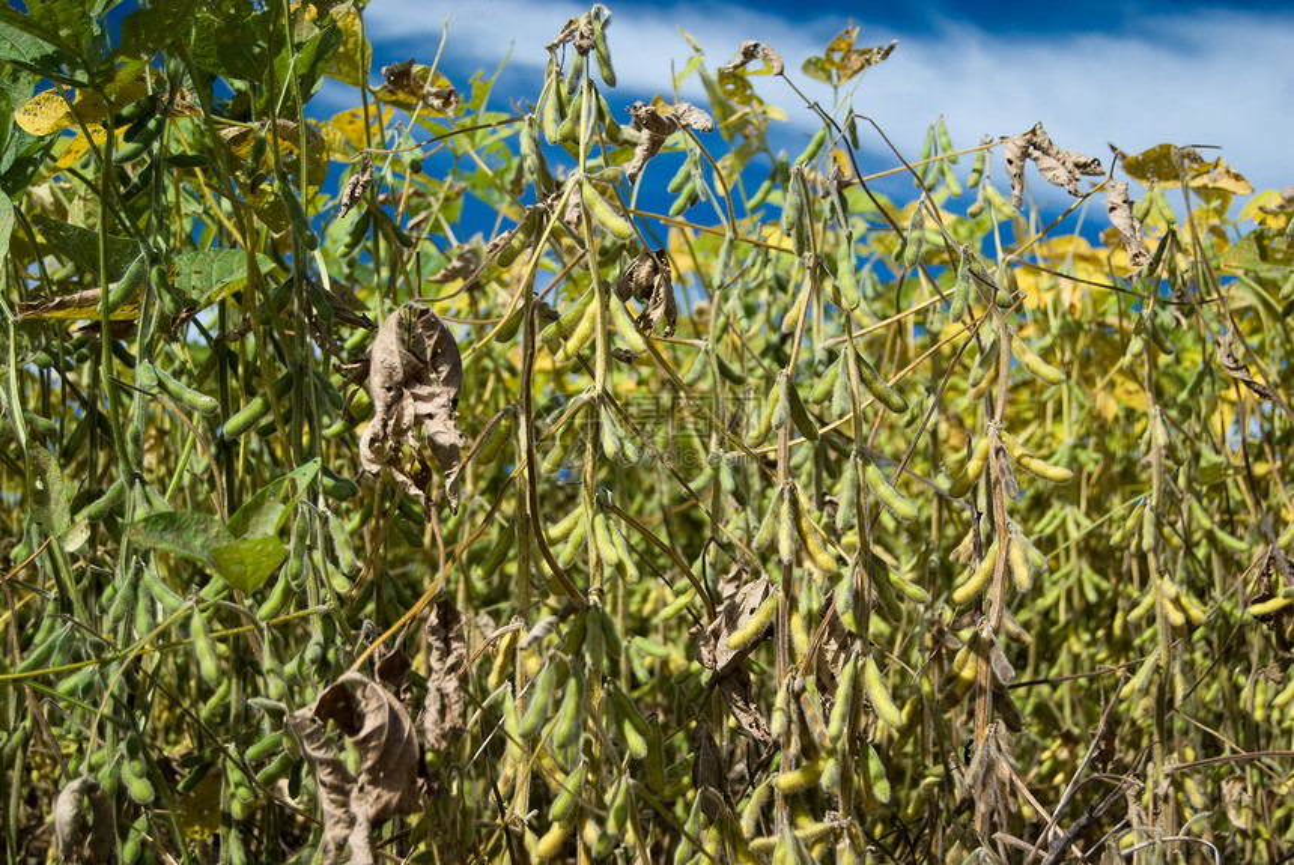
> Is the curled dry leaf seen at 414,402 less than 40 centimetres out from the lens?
No
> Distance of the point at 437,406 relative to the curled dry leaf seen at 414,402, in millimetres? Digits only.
12
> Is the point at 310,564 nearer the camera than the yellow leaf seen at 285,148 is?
Yes
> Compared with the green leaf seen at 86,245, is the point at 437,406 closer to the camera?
Yes
